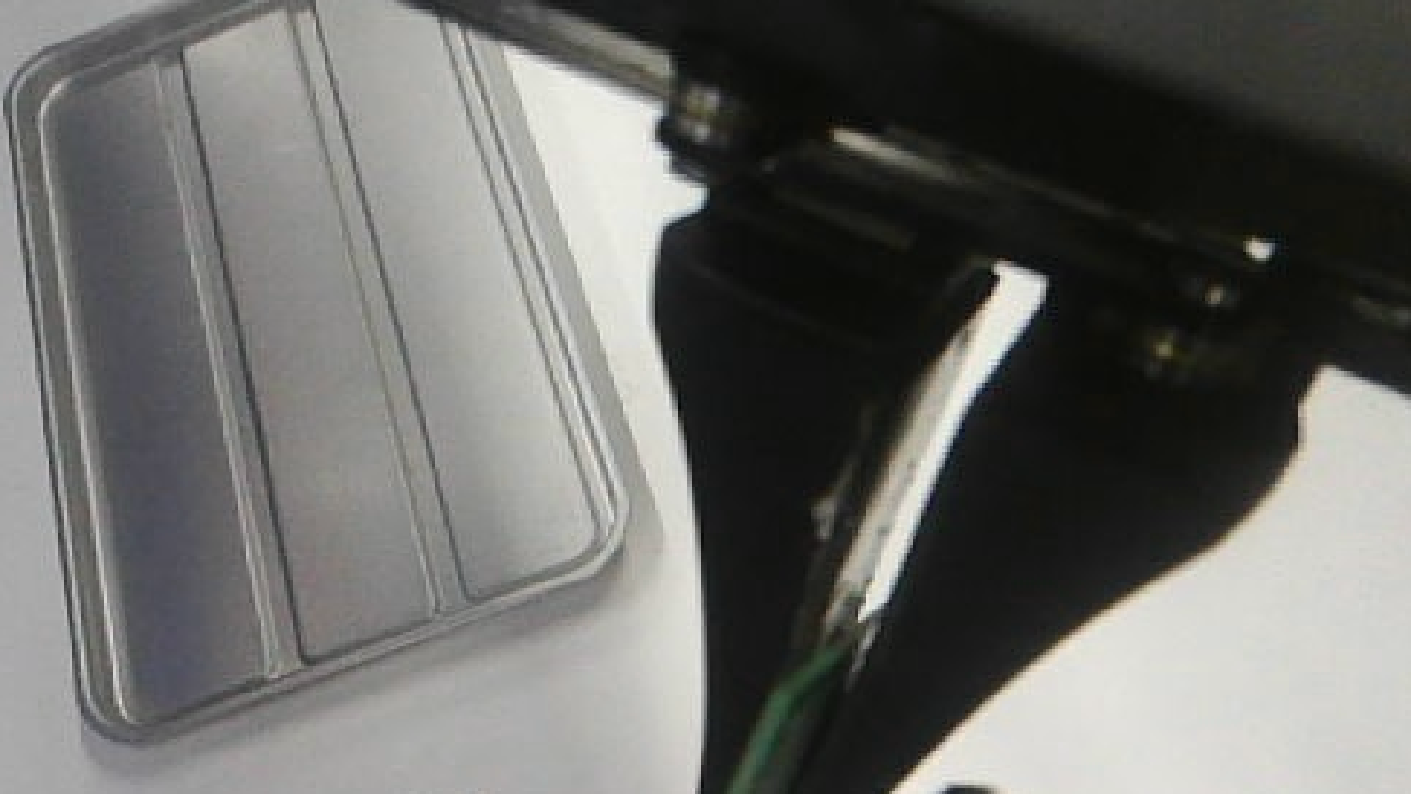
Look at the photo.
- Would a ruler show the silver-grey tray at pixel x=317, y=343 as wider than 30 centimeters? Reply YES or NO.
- NO
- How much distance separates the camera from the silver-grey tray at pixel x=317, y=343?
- It's 39.3 centimeters away.
